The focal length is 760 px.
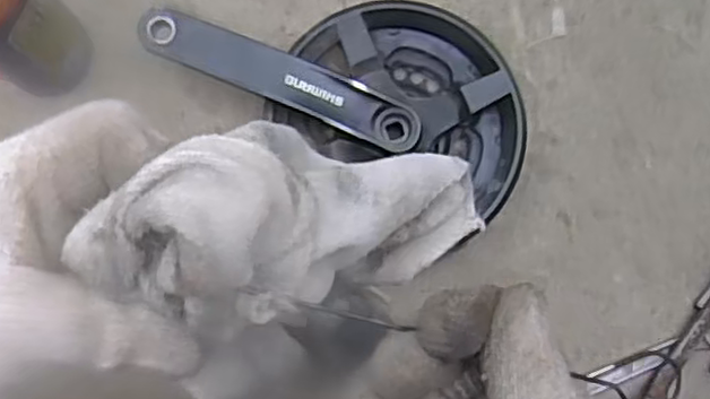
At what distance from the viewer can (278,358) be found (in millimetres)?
274

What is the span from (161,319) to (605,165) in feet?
1.375

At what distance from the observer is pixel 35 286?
24.0cm

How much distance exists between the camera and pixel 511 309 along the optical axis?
26.0 centimetres

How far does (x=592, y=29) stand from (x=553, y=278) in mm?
192

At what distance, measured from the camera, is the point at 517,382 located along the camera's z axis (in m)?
0.252

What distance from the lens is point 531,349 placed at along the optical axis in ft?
0.839

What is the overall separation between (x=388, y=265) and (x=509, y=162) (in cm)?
24.8

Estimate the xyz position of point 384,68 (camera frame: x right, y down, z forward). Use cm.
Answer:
(2.4, -9.4, 56.7)

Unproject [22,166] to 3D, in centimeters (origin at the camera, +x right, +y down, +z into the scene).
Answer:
(-10.2, -0.9, 24.6)

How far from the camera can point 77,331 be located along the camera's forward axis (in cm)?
23.8

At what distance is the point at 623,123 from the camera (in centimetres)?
57.8

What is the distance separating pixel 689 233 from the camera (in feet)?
1.872

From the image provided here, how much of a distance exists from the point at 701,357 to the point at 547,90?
235 mm

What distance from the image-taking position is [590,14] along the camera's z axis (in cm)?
58.7

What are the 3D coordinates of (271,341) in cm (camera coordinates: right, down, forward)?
(-2.9, 5.2, 27.2)

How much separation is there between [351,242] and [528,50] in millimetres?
375
